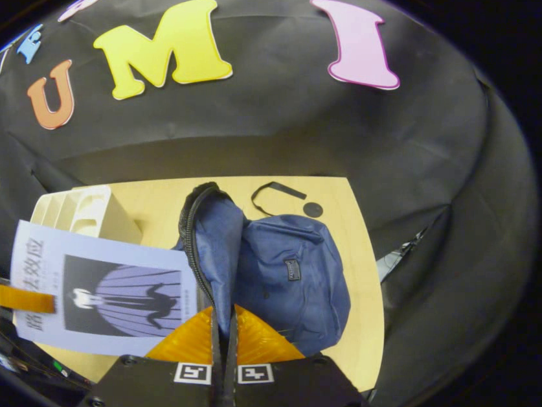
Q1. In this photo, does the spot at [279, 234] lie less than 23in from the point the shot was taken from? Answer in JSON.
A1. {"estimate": true}

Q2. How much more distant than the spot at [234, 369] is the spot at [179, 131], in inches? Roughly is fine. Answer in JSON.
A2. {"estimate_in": 17}

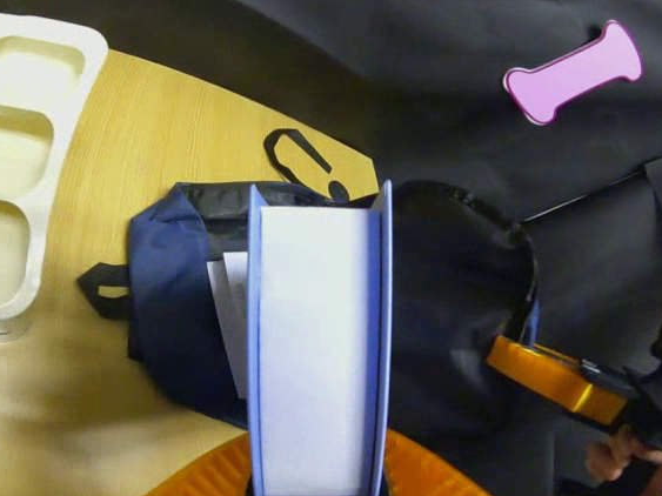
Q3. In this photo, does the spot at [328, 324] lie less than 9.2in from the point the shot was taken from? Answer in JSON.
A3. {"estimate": true}

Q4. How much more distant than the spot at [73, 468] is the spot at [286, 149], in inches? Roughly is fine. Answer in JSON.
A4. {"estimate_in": 15}

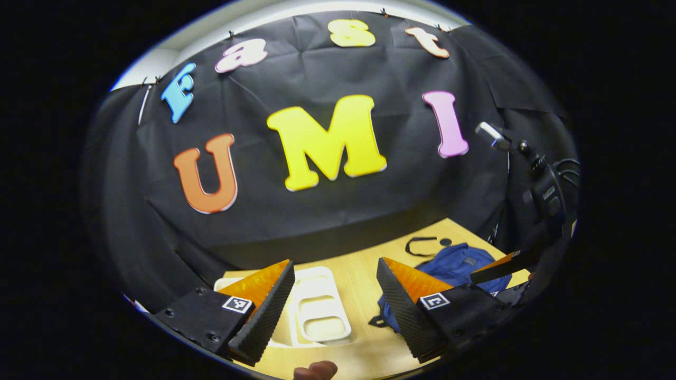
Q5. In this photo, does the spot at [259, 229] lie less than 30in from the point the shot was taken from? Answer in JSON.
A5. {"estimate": true}

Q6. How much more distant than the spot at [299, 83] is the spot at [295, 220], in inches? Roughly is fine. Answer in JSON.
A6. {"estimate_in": 6}

